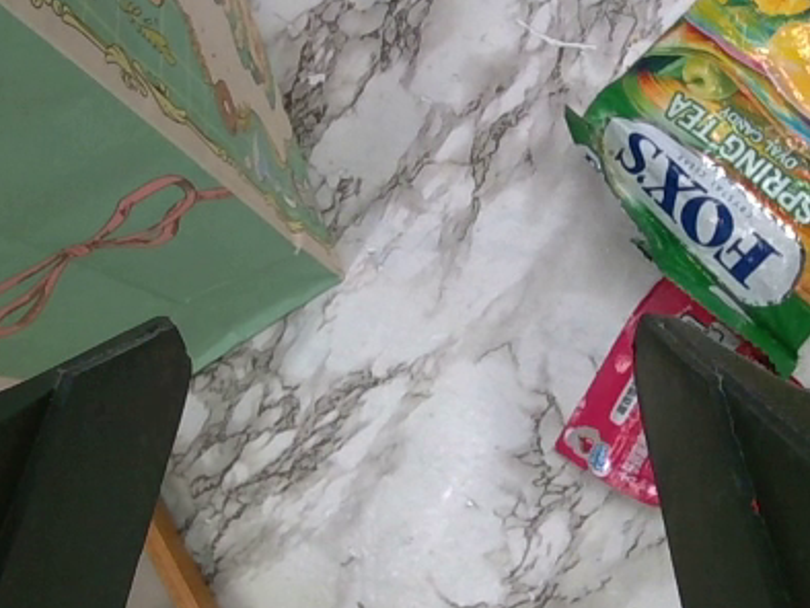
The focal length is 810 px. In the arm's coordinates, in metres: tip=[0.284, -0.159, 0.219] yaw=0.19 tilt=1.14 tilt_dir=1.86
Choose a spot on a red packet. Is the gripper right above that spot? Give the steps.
Red packet: pixel (601, 438)
Going straight down, the gripper lands at: (533, 396)
Error right in the picture: about 0.027 m
Error up in the picture: about -0.017 m
Picture right, in the arm's axes = (cos(yaw), sin(yaw)) = (cos(0.19), sin(0.19)) = (0.982, 0.189)
Picture up, in the arm's axes = (-sin(yaw), cos(yaw)) = (-0.189, 0.982)
Move = error right * picture right + error up * picture up = 0.027 * (0.982, 0.189) + (-0.017) * (-0.189, 0.982) = (0.030, -0.012) m
Target = tip + move = (0.284, -0.159) + (0.030, -0.012) = (0.314, -0.171) m
Length of the move = sqrt(0.030^2 + (-0.012)^2) = 0.032 m
Lined up (within 0.02 m)? 0.032 >= 0.02, so no
